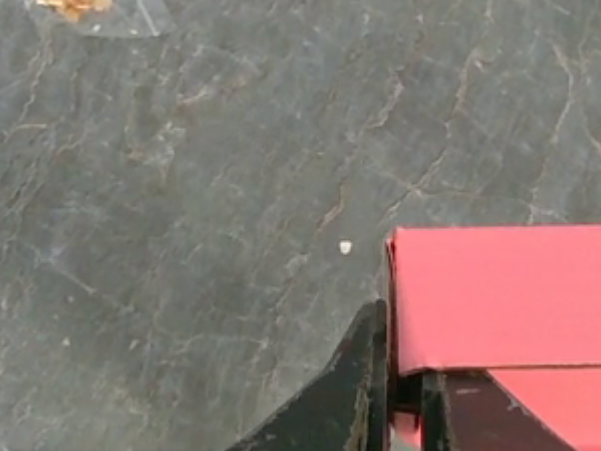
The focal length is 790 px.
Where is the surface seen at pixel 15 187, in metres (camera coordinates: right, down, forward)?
(-0.115, -0.016, 0.339)

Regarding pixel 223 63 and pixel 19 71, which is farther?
pixel 223 63

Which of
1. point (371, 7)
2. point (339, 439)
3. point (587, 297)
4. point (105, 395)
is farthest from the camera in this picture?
point (371, 7)

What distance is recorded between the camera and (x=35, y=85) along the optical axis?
13.97 inches

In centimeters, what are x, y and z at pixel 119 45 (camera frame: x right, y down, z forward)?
(-8.2, -8.3, 37.7)

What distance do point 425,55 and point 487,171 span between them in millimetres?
77

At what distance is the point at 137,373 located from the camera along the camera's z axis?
13.19 inches

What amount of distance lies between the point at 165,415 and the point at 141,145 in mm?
120

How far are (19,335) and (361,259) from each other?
15.8 centimetres

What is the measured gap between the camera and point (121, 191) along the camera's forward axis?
356 millimetres

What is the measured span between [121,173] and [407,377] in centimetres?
26.8

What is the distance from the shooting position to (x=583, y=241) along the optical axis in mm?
108

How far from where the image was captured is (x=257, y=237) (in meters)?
0.38

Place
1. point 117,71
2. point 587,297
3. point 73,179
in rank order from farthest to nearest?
point 117,71 → point 73,179 → point 587,297

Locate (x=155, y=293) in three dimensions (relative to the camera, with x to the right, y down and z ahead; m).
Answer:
(-0.061, 0.029, 0.348)

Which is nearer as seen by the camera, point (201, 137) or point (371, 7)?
point (201, 137)

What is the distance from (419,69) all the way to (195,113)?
140 millimetres

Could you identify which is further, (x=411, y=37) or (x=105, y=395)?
(x=411, y=37)

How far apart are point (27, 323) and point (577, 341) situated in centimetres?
26.6

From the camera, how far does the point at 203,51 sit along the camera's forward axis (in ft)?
1.29

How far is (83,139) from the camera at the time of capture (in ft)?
1.17

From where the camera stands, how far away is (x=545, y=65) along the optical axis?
1.620 ft

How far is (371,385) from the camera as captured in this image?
0.334ft
